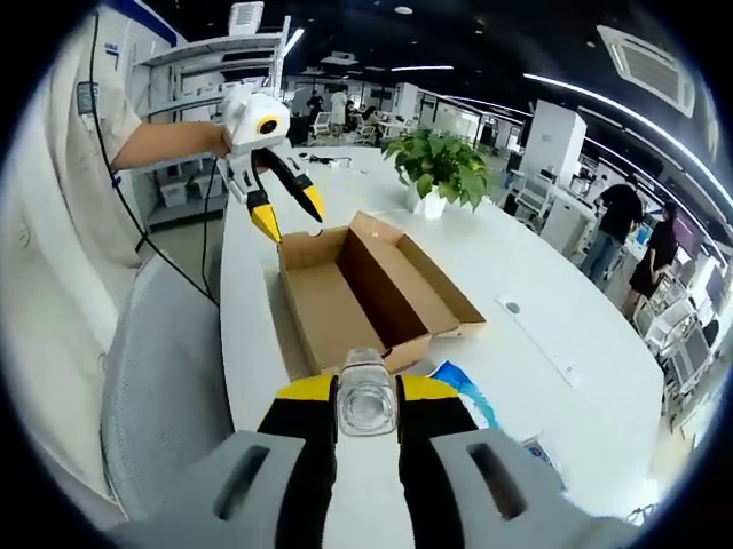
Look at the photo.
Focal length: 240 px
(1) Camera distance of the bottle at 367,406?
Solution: About 9.6 centimetres.
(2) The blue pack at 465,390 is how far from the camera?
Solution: It's roughly 29.4 centimetres from the lens.
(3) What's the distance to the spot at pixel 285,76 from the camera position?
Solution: Approximately 466.2 centimetres.
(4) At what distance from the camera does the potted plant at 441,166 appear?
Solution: About 65.0 centimetres from the camera.
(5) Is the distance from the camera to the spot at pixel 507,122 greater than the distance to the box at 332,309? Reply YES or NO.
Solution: YES
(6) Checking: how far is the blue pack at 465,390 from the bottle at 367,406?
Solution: Around 26.8 centimetres.
